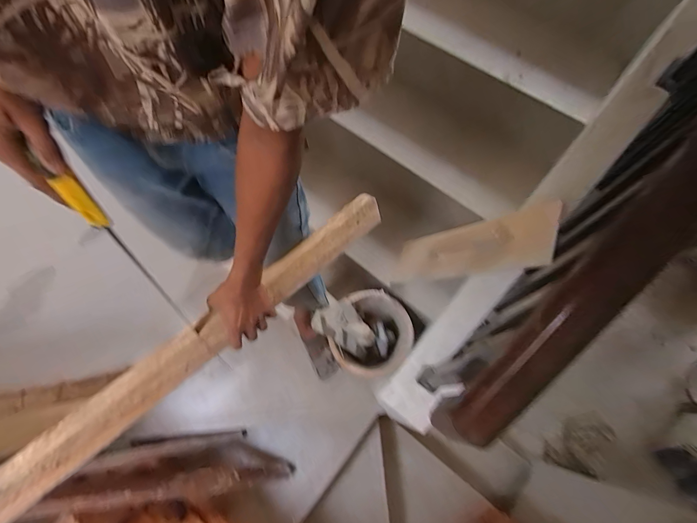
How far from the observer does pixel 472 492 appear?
1.576 metres

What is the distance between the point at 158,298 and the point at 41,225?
338 millimetres

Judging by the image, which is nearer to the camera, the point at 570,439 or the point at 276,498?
the point at 276,498

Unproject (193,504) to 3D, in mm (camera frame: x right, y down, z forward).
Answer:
(-554, 868, 1223)

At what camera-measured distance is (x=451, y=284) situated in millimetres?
909

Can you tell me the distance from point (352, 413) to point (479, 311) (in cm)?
70.8

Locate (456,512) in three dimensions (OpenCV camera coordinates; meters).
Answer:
(0.479, 1.111, 1.515)

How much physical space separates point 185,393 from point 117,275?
1.771 feet

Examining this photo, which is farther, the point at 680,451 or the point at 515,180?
the point at 680,451

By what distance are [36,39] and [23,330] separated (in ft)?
2.824

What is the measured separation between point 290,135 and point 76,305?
2.958ft

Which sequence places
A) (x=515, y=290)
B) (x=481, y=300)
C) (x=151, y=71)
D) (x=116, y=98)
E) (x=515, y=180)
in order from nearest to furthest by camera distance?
(x=151, y=71) → (x=116, y=98) → (x=515, y=290) → (x=481, y=300) → (x=515, y=180)

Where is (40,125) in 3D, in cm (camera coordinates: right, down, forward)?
(-30.0, -13.2, 33.4)

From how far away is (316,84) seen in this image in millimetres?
275

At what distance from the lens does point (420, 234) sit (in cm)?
103.3

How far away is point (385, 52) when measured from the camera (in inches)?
11.14

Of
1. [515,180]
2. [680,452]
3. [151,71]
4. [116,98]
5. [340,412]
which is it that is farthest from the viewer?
[680,452]

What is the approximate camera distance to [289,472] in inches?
52.83

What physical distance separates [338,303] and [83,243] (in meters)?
0.723

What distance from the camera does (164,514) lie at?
107.5 centimetres

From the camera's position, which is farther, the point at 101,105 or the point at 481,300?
the point at 481,300

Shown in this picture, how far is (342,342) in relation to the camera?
969 millimetres

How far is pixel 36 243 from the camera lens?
0.859 metres
